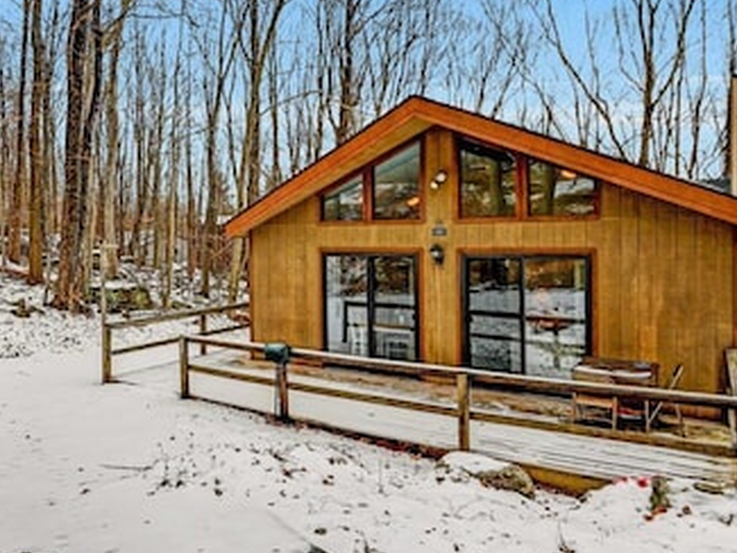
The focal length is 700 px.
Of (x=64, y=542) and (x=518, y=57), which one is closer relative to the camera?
(x=64, y=542)

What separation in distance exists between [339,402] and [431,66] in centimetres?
1680

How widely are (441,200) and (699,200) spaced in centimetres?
281

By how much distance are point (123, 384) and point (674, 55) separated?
50.2 feet

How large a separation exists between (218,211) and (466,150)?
17.4m

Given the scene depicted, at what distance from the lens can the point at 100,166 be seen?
18665 mm

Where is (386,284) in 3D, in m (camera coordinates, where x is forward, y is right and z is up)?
(9.54, 0.19, -0.08)

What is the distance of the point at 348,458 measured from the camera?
645cm

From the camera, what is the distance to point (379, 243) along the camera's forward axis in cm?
946

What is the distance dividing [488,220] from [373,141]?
1767mm

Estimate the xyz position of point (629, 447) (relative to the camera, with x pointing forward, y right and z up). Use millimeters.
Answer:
(6829, 2279, -1508)

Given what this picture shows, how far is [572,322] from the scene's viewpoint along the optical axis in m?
8.49

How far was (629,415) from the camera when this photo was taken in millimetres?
7046

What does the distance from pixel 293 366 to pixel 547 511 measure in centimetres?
526

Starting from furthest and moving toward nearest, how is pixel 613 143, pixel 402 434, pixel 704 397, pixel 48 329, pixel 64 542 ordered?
pixel 613 143 > pixel 48 329 > pixel 402 434 > pixel 704 397 > pixel 64 542

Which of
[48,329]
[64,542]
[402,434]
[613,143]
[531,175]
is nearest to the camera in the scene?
[64,542]

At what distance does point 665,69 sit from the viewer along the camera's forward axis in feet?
59.3

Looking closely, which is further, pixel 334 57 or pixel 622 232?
pixel 334 57

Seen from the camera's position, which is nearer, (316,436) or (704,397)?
(704,397)

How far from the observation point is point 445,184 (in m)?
9.01

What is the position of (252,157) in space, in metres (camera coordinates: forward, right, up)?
(18.11, -3.10, 3.16)

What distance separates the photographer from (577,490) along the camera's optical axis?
6.16 meters

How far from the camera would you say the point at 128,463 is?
5996 millimetres
